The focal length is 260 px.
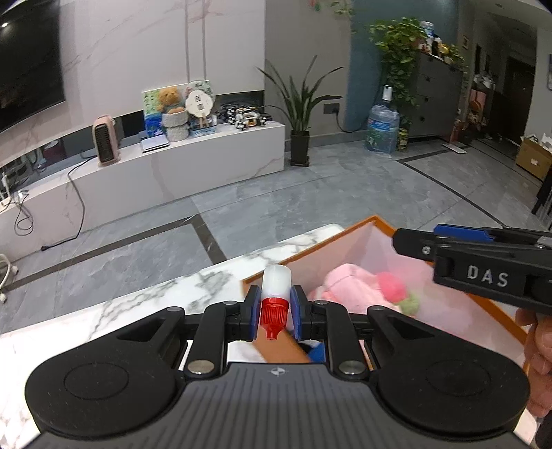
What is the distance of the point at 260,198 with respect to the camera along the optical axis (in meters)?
1.371

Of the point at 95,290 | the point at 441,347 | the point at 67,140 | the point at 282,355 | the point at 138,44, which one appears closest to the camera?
the point at 441,347

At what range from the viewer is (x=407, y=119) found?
195.2cm

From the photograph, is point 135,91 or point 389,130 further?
point 389,130

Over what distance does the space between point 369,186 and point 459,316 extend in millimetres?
1359

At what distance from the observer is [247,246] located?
1080mm

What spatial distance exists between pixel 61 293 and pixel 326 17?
7.608 feet

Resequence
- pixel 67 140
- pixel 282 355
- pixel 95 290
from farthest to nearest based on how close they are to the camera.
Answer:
1. pixel 67 140
2. pixel 95 290
3. pixel 282 355

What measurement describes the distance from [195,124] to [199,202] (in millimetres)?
445

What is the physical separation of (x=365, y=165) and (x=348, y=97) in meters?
0.658

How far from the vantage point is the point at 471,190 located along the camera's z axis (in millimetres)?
1587

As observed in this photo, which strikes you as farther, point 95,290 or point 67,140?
point 67,140

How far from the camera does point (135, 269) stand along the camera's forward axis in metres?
0.947

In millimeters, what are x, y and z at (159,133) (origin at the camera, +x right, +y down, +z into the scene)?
(-683, -570, 1309)

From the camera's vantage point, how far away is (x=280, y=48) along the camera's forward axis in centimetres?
140.0

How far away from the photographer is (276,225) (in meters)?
1.195

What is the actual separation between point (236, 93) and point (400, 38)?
4.916 ft

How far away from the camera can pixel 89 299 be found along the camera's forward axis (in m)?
0.804

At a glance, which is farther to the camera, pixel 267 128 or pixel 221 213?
pixel 267 128

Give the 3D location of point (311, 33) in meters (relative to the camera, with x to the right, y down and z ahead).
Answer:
(0.240, -1.397, 1.414)

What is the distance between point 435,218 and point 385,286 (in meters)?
1.227

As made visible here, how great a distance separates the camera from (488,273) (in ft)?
0.255

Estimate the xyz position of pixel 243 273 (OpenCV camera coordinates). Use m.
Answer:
(-0.056, 0.069, 0.416)
